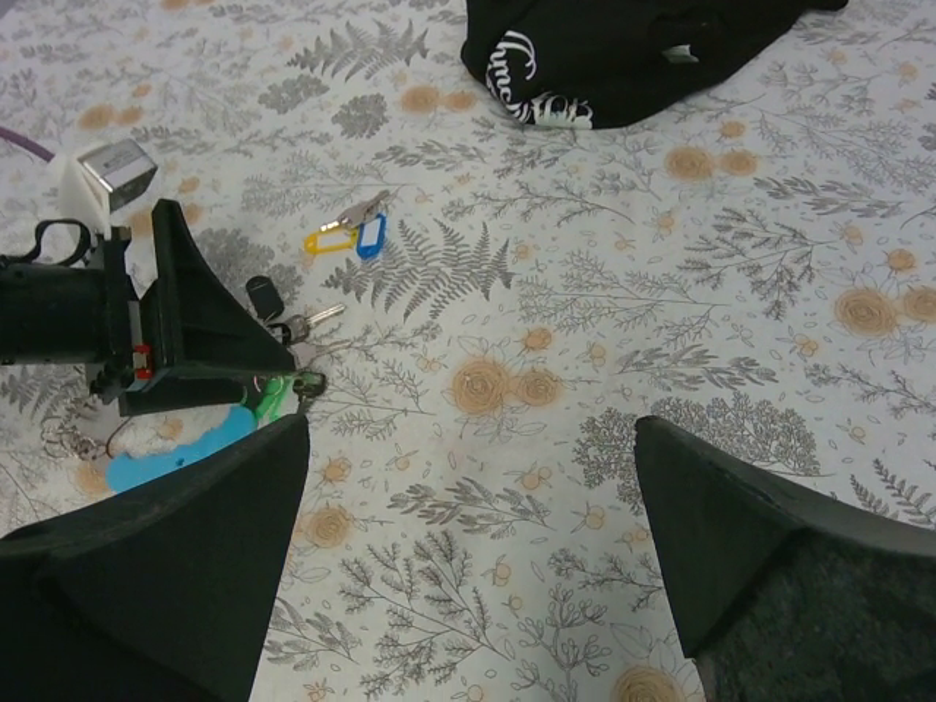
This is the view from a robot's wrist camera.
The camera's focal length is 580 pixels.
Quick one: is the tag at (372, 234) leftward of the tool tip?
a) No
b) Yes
b)
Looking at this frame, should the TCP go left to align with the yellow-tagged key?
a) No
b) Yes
b)
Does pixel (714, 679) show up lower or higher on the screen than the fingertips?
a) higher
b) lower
b)
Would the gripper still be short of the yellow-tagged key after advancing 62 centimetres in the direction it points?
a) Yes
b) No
b)
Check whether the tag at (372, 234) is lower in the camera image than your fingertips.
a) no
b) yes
a)
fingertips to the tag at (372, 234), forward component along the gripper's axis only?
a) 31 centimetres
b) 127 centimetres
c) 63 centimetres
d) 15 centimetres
a)
